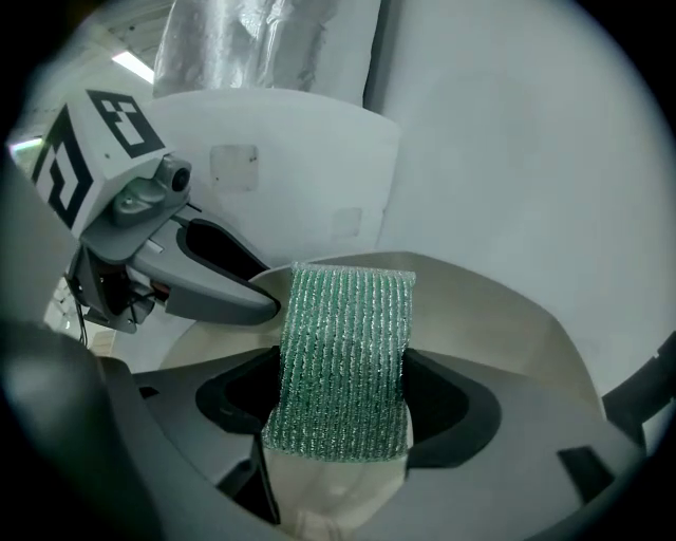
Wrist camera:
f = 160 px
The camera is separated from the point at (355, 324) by 3 inches.
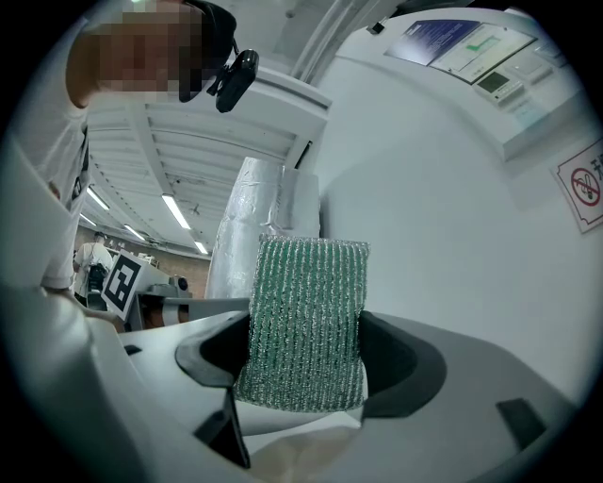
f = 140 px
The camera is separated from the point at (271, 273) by 4 inches.
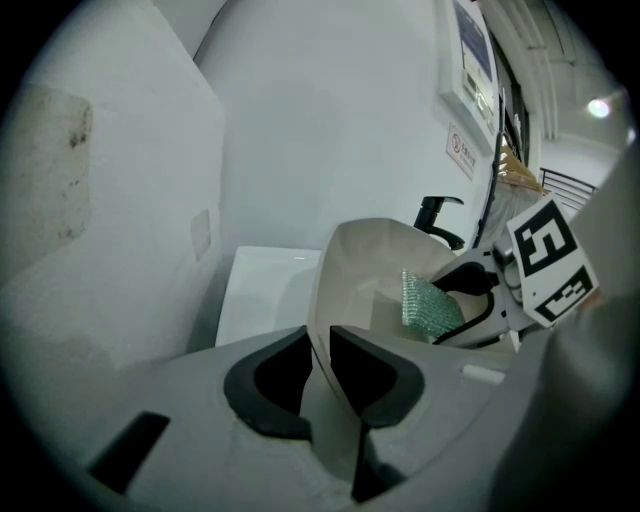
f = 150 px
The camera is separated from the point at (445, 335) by 5 inches.
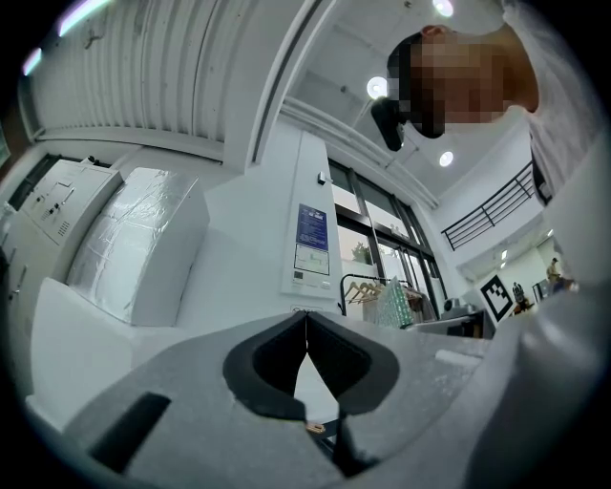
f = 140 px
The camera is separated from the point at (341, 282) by 45 inches.
